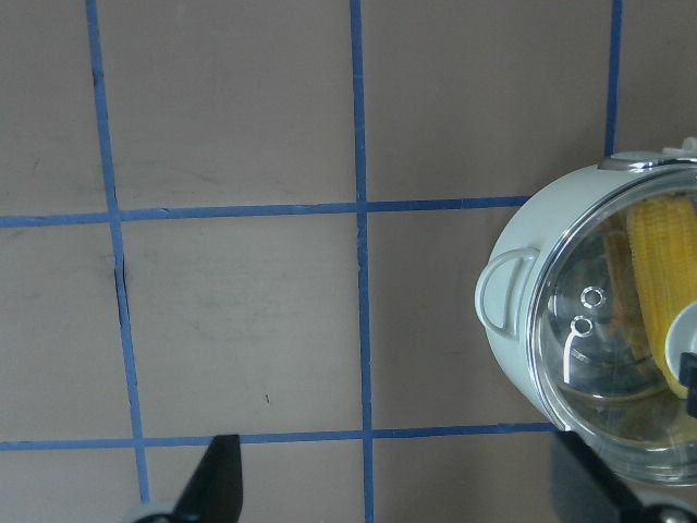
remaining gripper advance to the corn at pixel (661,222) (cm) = 24.7
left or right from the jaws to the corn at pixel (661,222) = right
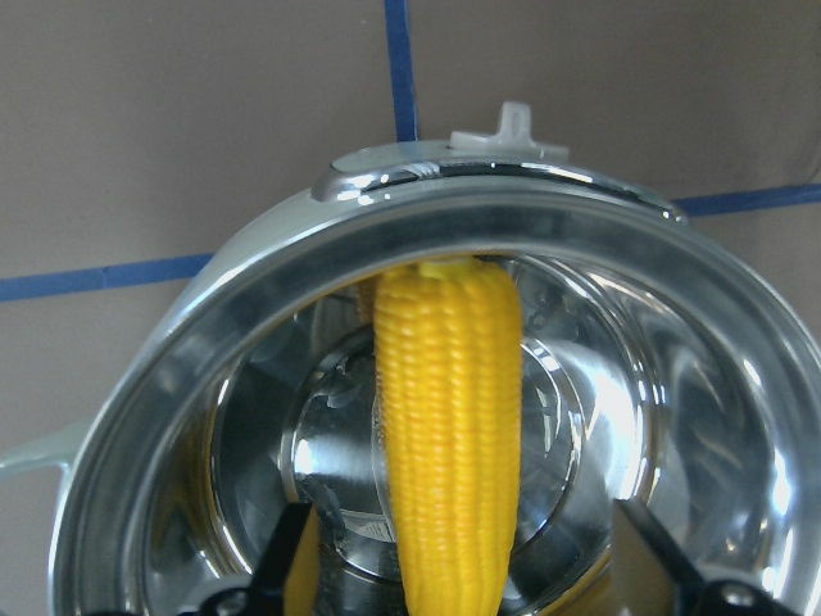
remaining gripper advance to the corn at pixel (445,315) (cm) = 2.9
